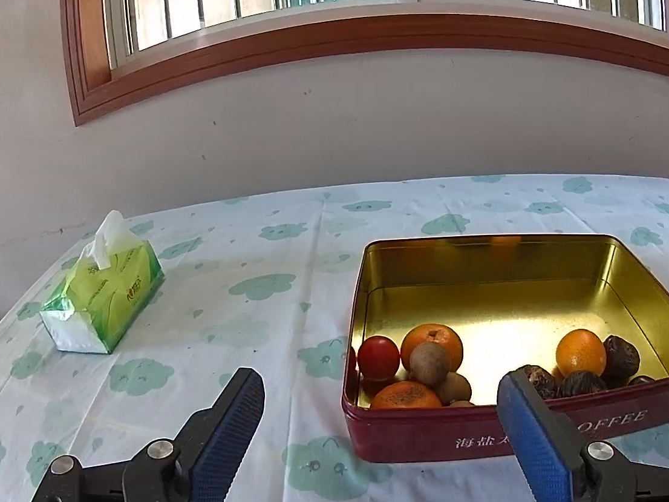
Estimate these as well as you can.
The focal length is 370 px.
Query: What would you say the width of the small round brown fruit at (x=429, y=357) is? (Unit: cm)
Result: roughly 2.5 centimetres
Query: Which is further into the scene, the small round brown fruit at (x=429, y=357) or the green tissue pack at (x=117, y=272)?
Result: The green tissue pack is farther.
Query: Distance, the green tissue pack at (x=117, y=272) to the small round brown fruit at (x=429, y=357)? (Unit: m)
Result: I get 0.320 metres.
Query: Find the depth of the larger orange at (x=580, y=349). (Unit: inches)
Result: It's about 8.6 inches away.
